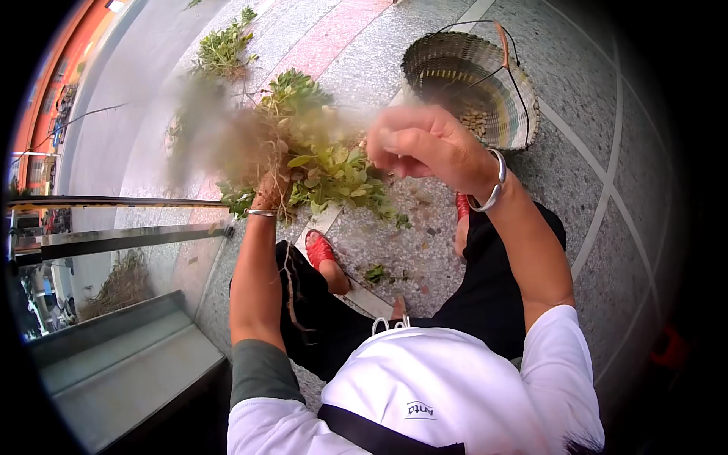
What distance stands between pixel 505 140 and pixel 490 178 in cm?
56.5

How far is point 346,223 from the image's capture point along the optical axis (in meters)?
0.763

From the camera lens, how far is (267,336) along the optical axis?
0.924 ft

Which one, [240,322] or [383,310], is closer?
[240,322]

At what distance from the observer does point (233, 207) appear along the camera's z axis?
2.229ft

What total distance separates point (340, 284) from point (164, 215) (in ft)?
3.338

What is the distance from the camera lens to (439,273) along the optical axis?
731mm

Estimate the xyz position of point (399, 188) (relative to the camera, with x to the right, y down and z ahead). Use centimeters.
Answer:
(11.8, -11.6, 73.6)

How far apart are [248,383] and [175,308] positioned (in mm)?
1075

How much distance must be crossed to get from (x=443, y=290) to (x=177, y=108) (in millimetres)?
1416

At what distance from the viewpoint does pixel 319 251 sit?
0.729 metres

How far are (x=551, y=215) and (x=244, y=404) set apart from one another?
47.5 cm

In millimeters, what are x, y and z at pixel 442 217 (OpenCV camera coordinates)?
(257, -25, 722)

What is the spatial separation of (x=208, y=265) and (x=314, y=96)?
0.817m

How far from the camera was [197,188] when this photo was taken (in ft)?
2.770

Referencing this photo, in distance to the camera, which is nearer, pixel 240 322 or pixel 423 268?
pixel 240 322

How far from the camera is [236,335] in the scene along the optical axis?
0.885ft

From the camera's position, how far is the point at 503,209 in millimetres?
191

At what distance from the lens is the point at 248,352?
232mm

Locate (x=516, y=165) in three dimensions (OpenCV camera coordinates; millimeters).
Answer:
(537, -209, 664)
